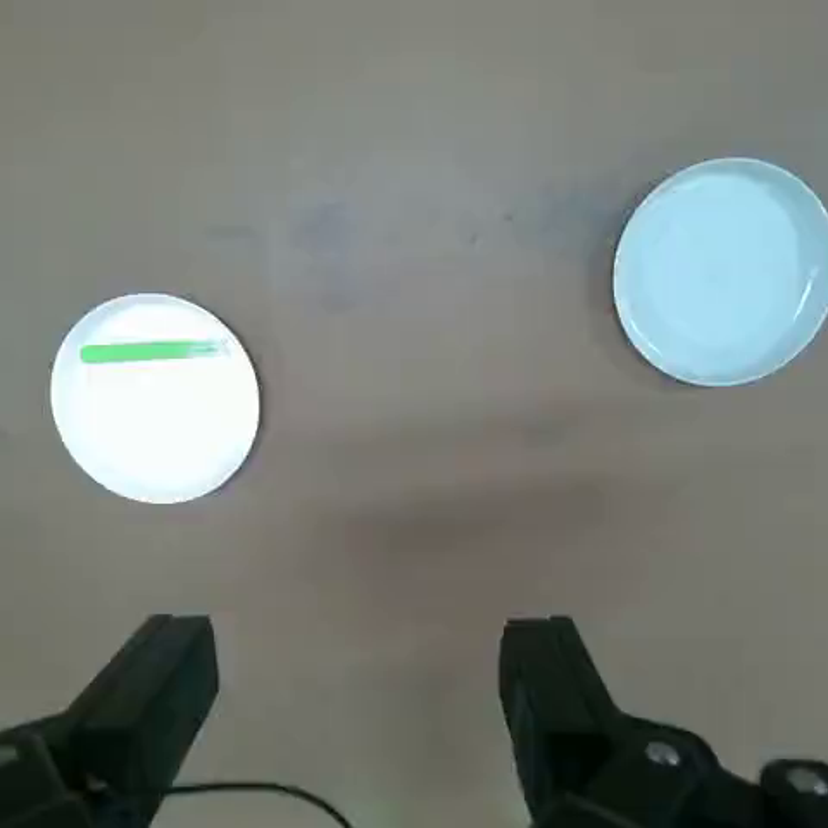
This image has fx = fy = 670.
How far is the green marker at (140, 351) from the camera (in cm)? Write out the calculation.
Physical span ≈ 12.5 cm
Opposite edges: (80, 355), (219, 346)
Span in the image = √((219 − 80)² + (355 − 346)²) = 139 px
Depth = focal length × physical span / span in the image = 670 × 12.5 / 139 = 60.3 cm
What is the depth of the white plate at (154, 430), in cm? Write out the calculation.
Physical span ≈ 19.0 cm
Opposite edges: (50, 398), (259, 398)
Span in the image = 259 − 50 = 209 px
Depth = focal length × physical span / span in the image = 670 × 19.0 / 209 = 60.9 cm
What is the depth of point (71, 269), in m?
0.579
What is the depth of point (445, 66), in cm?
54.3
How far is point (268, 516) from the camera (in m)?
0.609
